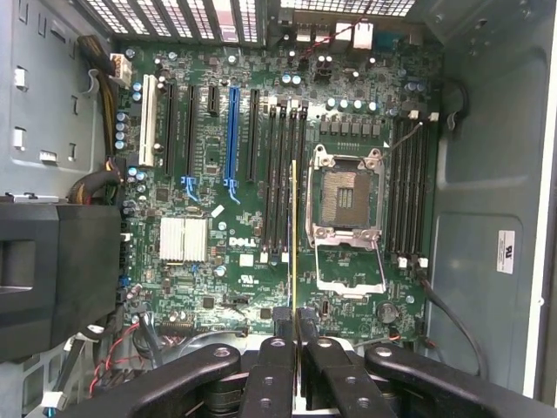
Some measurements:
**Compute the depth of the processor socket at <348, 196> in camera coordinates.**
~34 cm

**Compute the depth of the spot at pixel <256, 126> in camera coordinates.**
~34 cm

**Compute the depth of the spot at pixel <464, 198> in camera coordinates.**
~30 cm

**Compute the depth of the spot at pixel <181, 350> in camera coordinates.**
~34 cm

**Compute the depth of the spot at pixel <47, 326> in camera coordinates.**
~23 cm

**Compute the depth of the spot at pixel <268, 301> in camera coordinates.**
~35 cm

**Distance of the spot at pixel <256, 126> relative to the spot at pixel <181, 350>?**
~24 cm

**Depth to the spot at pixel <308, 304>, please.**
~35 cm

